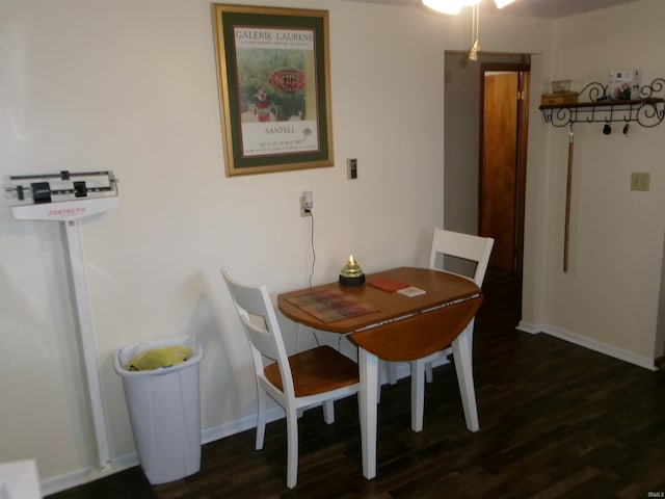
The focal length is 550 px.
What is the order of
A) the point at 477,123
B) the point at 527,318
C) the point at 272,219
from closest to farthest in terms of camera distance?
1. the point at 272,219
2. the point at 527,318
3. the point at 477,123

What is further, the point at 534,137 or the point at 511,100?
the point at 511,100

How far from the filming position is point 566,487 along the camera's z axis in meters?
2.26

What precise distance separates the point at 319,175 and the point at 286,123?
32 centimetres

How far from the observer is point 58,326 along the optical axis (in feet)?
7.57

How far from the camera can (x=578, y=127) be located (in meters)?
3.47

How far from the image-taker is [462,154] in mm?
4719

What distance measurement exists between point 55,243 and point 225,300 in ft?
2.63

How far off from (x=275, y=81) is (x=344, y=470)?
72.2 inches

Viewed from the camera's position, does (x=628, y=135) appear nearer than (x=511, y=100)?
Yes

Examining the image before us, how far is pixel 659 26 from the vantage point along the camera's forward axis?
2.97 meters

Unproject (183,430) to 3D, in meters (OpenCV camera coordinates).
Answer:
(-0.65, 0.79, 2.39)

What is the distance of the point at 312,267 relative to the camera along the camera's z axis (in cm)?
290

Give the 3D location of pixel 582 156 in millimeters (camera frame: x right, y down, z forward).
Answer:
(1587, -591, 3469)

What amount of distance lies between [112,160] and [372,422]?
1569mm

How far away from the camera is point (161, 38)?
233 cm

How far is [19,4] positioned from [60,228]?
0.85 metres

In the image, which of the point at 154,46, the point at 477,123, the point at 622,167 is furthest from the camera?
the point at 477,123

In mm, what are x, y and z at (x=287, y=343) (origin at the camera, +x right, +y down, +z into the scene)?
(-240, 500, 2904)

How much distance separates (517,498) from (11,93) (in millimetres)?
2547

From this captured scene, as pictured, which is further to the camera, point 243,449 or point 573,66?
point 573,66

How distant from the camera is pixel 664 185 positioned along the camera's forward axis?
306cm

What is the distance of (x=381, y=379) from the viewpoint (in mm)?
3234
